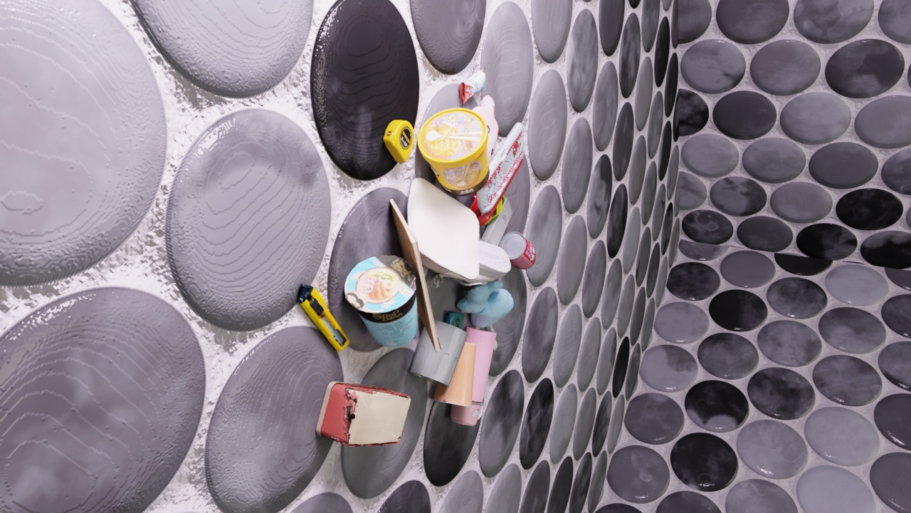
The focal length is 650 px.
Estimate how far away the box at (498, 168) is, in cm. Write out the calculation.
Edge pixels: (523, 126), (478, 219)
Physical span ≈ 20.2 cm
Span in pixels = √((523 - 478)² + (219 - 126)²) = 103 px
Distance from the camera = focal length · physical span / span in pixels = 650 · 20.2 / 103 = 127.5 cm
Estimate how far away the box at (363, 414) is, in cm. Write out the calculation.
Edge pixels: (321, 405), (404, 426)
Physical span ≈ 13.5 cm
Span in pixels = √((404 - 321)² + (426 - 405)²) = 86 px
Distance from the camera = focal length · physical span / span in pixels = 650 · 13.5 / 86 = 102.0 cm
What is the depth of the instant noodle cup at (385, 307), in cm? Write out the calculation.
Edge pixels: (382, 255), (382, 346)
Physical span ≈ 14.1 cm
Span in pixels = 346 - 255 = 91 px
Distance from the camera = focal length · physical span / span in pixels = 650 · 14.1 / 91 = 100.7 cm
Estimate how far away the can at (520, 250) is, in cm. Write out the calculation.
Edge pixels: (507, 233), (530, 267)
Physical span ≈ 9.4 cm
Span in pixels = √((530 - 507)² + (267 - 233)²) = 41 px
Distance from the camera = focal length · physical span / span in pixels = 650 · 9.4 / 41 = 149.0 cm
